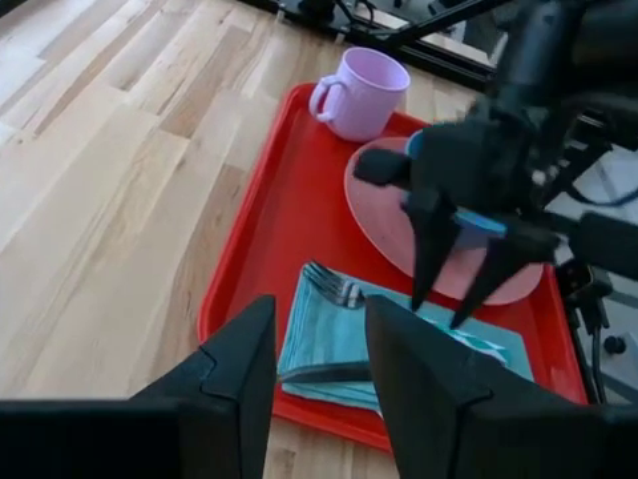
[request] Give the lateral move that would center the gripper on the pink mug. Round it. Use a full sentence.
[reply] The left-right offset of the pink mug with respect to the end effector is 7 cm right.
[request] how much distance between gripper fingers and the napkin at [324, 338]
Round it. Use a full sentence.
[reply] Right now, the napkin is 27 cm from the gripper tips.
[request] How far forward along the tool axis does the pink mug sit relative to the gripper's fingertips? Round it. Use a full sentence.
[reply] Ignoring sideways offset, the pink mug is ahead of the fingertips along the gripper's pointing direction by 42 cm.
